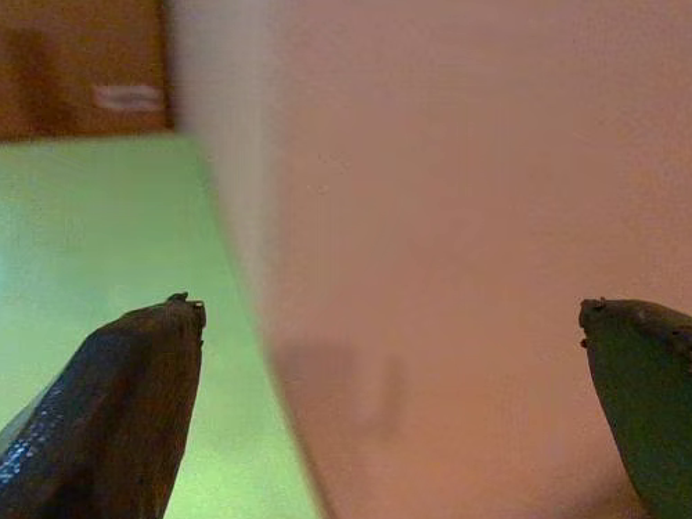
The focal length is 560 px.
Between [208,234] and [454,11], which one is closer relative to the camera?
[454,11]

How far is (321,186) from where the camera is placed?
0.25 metres

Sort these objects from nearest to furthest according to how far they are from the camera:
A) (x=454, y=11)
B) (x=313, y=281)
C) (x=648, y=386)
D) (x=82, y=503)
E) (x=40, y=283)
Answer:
1. (x=82, y=503)
2. (x=648, y=386)
3. (x=454, y=11)
4. (x=313, y=281)
5. (x=40, y=283)

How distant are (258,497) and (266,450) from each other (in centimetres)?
2.7

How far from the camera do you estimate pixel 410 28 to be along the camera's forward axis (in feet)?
0.73

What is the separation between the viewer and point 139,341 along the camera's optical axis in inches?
3.01

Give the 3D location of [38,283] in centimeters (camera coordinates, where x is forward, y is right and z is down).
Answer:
(36.9, -20.1, 1.5)

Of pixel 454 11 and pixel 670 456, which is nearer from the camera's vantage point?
pixel 670 456

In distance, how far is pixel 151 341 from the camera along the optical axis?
78 mm

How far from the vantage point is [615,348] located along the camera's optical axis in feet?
0.30

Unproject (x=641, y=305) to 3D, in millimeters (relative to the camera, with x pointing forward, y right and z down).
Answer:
(92, 49, 8)

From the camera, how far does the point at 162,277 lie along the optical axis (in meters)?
0.38

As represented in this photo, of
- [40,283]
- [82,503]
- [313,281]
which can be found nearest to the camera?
[82,503]

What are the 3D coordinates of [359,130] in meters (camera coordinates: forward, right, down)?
(0.242, 0.006, -0.055)

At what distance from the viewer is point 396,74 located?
0.23 m

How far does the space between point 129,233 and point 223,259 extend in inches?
3.14

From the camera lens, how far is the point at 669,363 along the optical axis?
7.6 cm

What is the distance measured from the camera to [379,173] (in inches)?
10.17

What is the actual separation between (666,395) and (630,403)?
10mm

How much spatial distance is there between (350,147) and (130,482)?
194 mm

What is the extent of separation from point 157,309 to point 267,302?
24.1 centimetres

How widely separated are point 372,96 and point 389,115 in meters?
0.01

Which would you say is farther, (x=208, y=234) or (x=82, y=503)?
(x=208, y=234)
